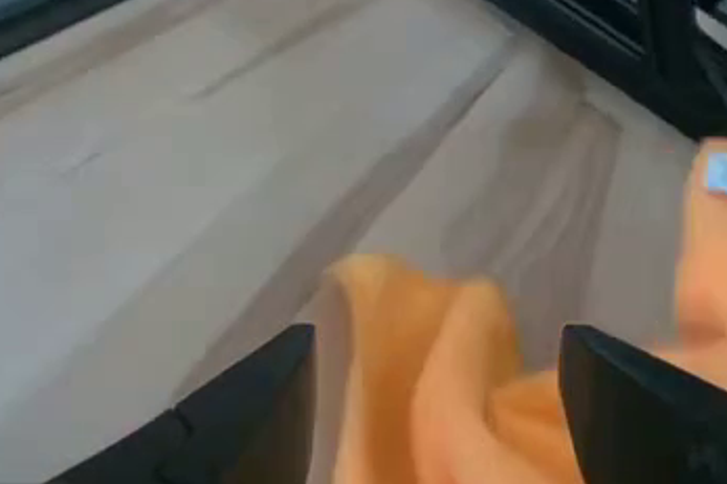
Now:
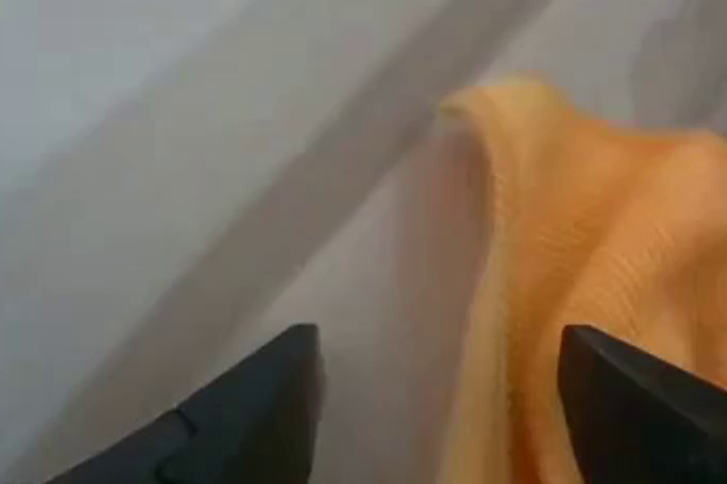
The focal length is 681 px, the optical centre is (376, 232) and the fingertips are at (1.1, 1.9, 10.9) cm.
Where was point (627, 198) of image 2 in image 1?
[438, 320]
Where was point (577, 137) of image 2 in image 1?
[404, 283]
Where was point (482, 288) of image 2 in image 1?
[350, 386]
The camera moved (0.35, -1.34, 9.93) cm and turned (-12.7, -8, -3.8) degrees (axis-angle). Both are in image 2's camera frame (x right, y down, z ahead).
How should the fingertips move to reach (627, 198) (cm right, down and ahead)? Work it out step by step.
Same point in image 1: (438, 320)
Lens distortion: small
Corrected for the turn = (438, 320) rotated by (12.7, 8, 3.8) degrees = (534, 176)
Parallax in x = 534 − 627 = -93 px
Pixels from centre = 534 − 376 = 158 px
Depth = (focal length × move right − pixels from centre × move ahead) / parallax = (681 × 0.35 − 158 × 9.93) / (-93) = (238.35 − 1568.94) / (-93) = -1330.59 / (-93) = 14.3 cm
Right of the camera = (x − centre x) × depth / focal length = (627 − 376) × 14.3 / 681 = 5.3 cm
Down from the camera = (y − centre y) × depth / focal length = (198 − 232) × 14.3 / 681 = -0.7 cm
Offset = (right, down, depth) − fingertips = (5.3, -0.7, 14.3) − (1.1, 1.9, 10.9) = (4.2, -2.6, 3.4) cm
Between the fingers? no
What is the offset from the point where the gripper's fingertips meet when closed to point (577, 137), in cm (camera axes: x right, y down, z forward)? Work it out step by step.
Same point in image 1: (404, 283)
Lens distortion: small
Corrected for the turn = (404, 283) rotated by (12.7, 8, 3.8) degrees = (503, 136)
Parallax in x = 503 − 577 = -74 px
Pixels from centre = 503 − 376 = 127 px
Depth = (focal length × move right − pixels from centre × move ahead) / parallax = (681 × 0.35 − 127 × 9.93) / (-74) = (238.35 − 1261.11) / (-74) = -1022.76 / (-74) = 13.8 cm
Right of the camera = (x − centre x) × depth / focal length = (577 − 376) × 13.8 / 681 = 4.1 cm
Down from the camera = (y − centre y) × depth / focal length = (137 − 232) × 13.8 / 681 = -1.9 cm
Offset = (right, down, depth) − fingertips = (4.1, -1.9, 13.8) − (1.1, 1.9, 10.9) = (3.0, -3.8, 2.9) cm
Between the fingers? no
